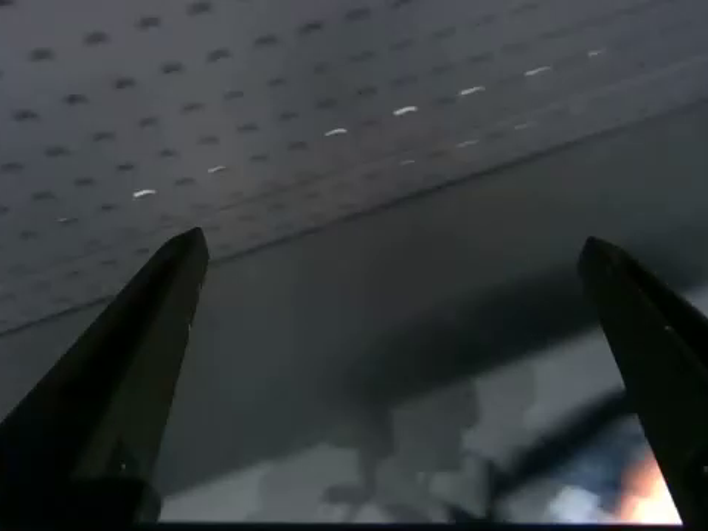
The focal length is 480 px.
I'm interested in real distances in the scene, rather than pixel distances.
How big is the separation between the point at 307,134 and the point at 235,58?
6.8 cm

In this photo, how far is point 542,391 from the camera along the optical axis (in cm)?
30.2

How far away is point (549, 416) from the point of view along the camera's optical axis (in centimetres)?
29.4

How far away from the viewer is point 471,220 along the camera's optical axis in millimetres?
380

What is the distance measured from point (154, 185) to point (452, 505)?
0.271m

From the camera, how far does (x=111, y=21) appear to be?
0.244 metres

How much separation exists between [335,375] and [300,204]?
0.128 m

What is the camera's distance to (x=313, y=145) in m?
0.331

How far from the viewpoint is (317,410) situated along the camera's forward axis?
0.315m

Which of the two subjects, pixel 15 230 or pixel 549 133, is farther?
pixel 549 133

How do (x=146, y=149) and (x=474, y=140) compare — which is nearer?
(x=146, y=149)

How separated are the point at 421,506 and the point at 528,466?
0.068m

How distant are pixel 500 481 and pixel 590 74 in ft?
0.952

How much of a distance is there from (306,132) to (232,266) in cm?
12.6

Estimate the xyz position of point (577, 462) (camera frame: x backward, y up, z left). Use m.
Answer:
(-0.280, -0.116, -0.132)

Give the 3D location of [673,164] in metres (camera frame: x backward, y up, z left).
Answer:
(-0.382, 0.081, -0.256)

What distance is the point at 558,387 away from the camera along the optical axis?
30.3 centimetres

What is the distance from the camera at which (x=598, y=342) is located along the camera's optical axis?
12.34 inches

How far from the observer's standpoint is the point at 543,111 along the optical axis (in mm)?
365

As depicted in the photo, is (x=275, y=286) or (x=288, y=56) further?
(x=275, y=286)

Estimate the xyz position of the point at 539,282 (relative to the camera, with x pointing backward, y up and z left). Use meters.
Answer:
(-0.344, -0.012, -0.132)
